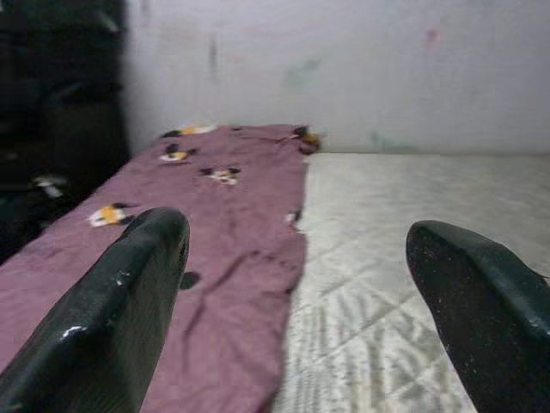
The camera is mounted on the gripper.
> I'd like to know which is nearer the camera: pixel (180, 213) or pixel (430, 181).
It's pixel (180, 213).
> Report the depth value at pixel (484, 195).
About 925 millimeters.
> What distance is pixel (268, 203) from the camera at?
Roughly 878 millimeters from the viewpoint.
> What is the distance between the camera and pixel (54, 198)?
1106 millimeters, roughly.
> What's the range from the camera to pixel (187, 326)?
About 535 millimeters.
> Estimate the camera's range to pixel (347, 379).
It's 472 millimeters away.
